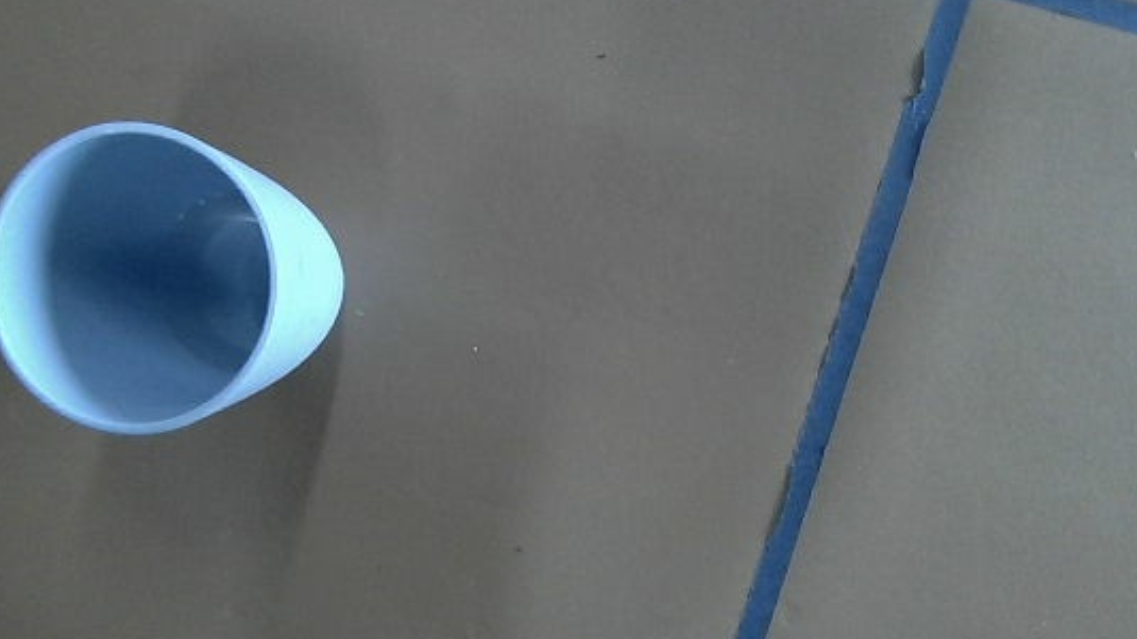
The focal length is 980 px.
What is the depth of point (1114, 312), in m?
0.33
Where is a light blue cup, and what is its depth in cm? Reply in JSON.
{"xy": [162, 282], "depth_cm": 33.2}
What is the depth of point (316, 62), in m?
0.35
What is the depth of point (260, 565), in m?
0.36
